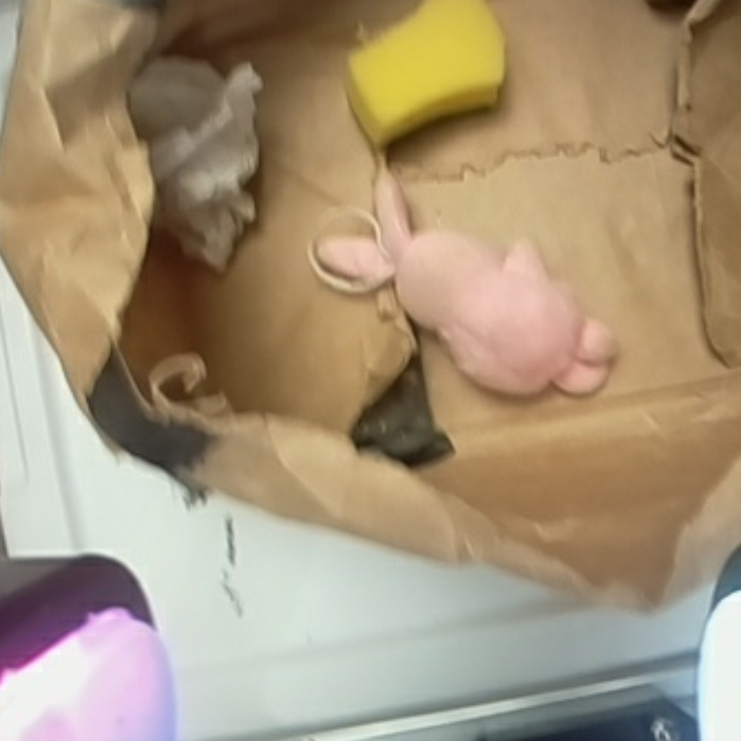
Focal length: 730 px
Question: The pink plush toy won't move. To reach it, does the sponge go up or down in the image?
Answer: down

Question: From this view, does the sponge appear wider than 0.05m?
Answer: no

